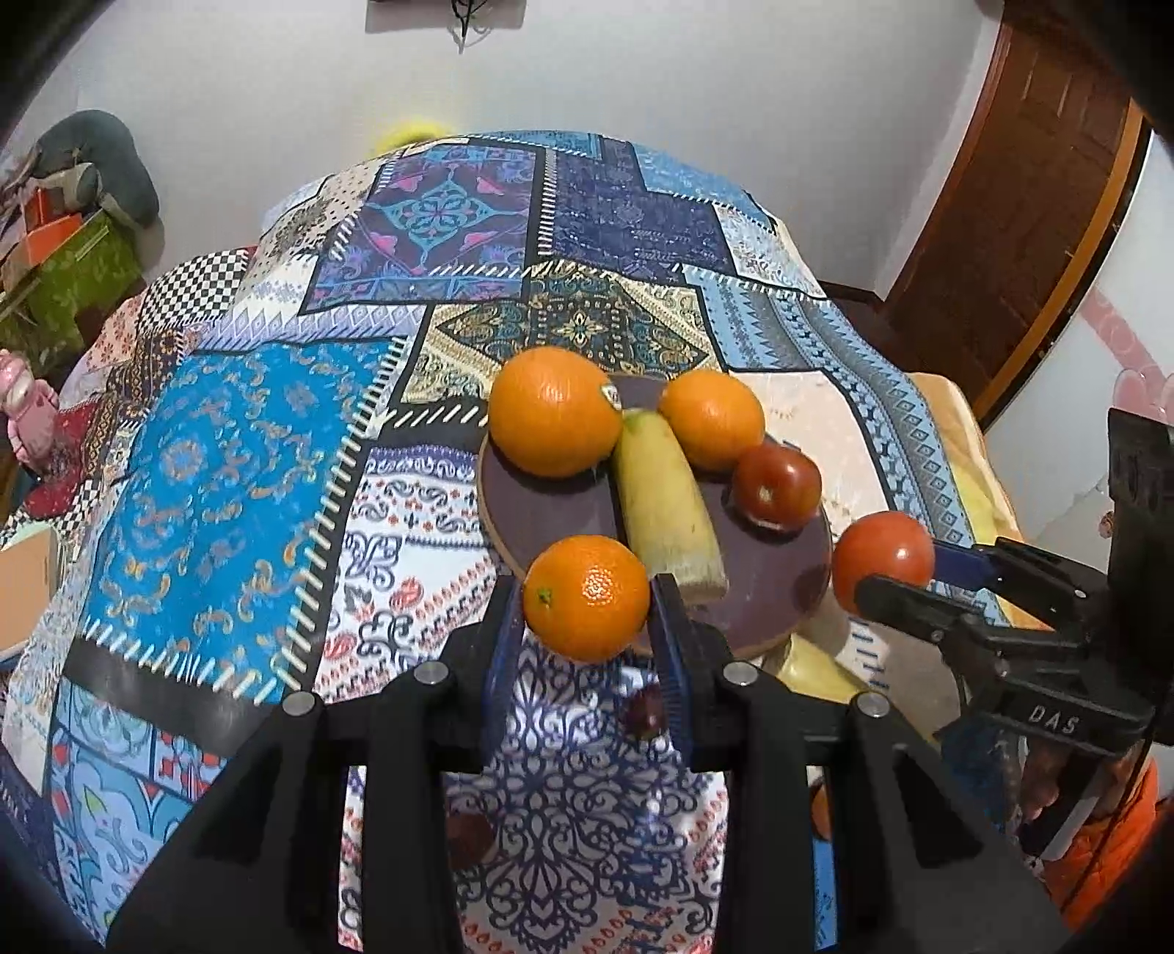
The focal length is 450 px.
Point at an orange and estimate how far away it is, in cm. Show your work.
Position in the image: (587, 595)
Edges: (540, 643), (632, 552)
Size in the image = √((632 − 540)² + (643 − 552)²) = 129 px
True size ≈ 3.3 cm
Depth = focal length × true size / size in the image = 450 × 3.3 / 129 = 11.5 cm
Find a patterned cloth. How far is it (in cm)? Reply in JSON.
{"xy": [221, 439], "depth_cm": 21.3}
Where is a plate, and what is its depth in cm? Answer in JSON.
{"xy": [769, 587], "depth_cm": 20.7}
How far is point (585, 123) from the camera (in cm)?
102.7
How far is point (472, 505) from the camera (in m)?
0.222
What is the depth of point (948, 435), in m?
0.298
